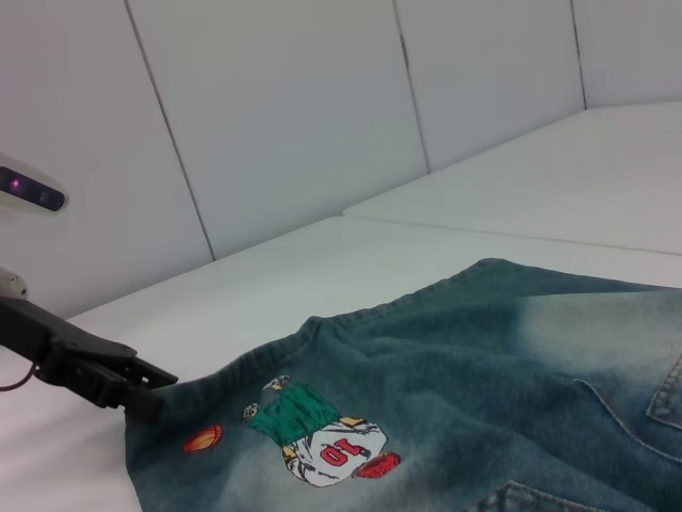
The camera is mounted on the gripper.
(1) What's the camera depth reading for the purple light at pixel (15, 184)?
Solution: about 77.0 centimeters
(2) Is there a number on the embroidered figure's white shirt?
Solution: Yes, there is.
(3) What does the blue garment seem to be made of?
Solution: It seems to be made of denim.
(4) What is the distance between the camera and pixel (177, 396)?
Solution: about 45.4 centimeters
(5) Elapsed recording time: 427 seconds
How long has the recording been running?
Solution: The recording has been running for 427 seconds.
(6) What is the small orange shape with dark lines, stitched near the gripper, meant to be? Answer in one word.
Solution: Basketball
